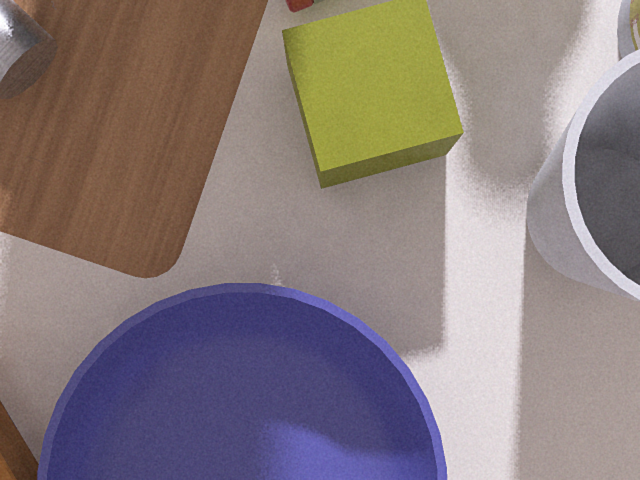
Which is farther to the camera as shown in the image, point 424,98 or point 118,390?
point 118,390

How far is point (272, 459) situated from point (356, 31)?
0.471 feet

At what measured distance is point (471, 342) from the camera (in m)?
0.355

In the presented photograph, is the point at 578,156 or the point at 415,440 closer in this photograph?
the point at 415,440

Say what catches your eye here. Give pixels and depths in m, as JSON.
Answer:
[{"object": "block", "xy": [372, 90], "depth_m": 0.315}]

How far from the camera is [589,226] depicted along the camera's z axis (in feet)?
1.159

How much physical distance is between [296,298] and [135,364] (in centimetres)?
5.9

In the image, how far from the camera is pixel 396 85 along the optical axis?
31.5 cm

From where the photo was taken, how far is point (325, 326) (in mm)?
333

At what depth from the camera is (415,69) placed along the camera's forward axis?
1.036 ft

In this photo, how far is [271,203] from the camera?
358mm

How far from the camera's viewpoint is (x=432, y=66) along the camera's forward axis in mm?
316

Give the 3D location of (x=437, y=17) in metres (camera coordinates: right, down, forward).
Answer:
(0.041, -0.078, 0.363)

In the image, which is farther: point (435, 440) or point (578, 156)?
point (578, 156)

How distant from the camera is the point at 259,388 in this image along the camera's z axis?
1.148ft

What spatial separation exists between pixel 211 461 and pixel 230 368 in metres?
0.032

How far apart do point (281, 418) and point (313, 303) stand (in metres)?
0.049

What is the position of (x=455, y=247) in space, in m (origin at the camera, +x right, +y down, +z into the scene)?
(0.047, 0.003, 0.357)
